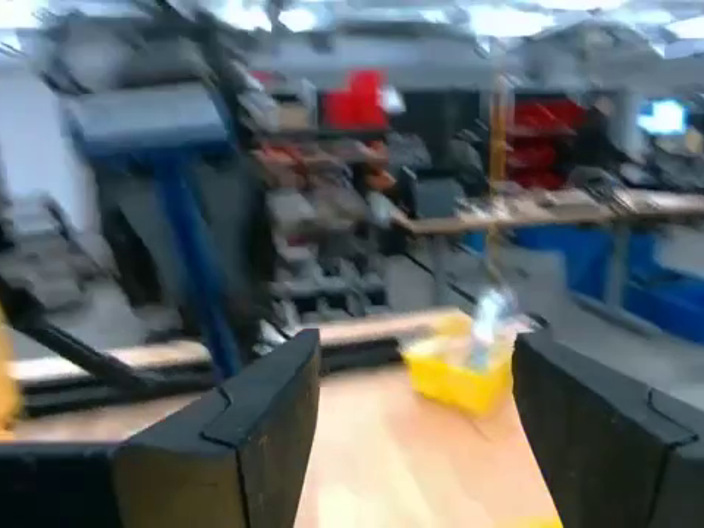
Operator: How far back from the lens is the spot at [534, 49] in m? Digits only.
Robot: 4.7
Operator: Let me know the depth of the spot at [140, 269]. Measure in m. Digits only.
Robot: 0.2
Operator: The spot at [650, 279] — depth in m? Digits only.
Robot: 3.1
Operator: How far does the spot at [646, 317] sit from the spot at [430, 320] in m? Digits only.
Robot: 2.6
Operator: The spot at [430, 320] is how far from the camera in m? Digits only.
Robot: 0.8
Operator: What's the depth to the spot at [646, 317] in m? Digits only.
Robot: 2.8
